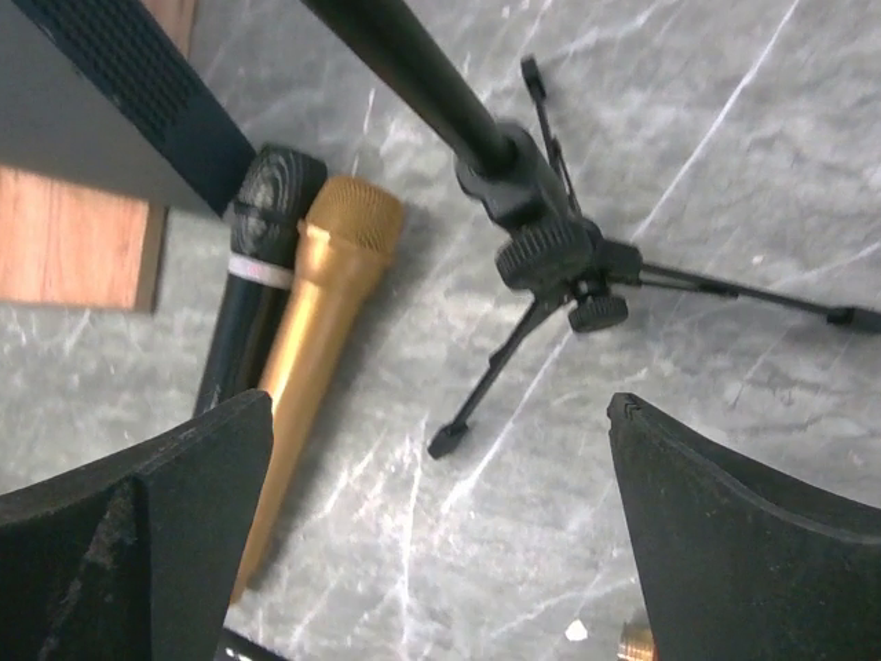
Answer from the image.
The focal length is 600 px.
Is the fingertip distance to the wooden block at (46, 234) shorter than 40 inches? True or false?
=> True.
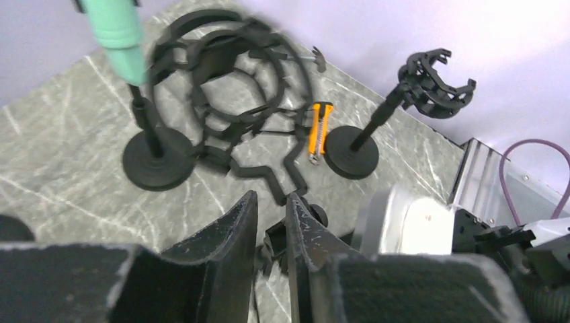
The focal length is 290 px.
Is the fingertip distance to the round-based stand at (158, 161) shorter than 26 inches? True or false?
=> True.
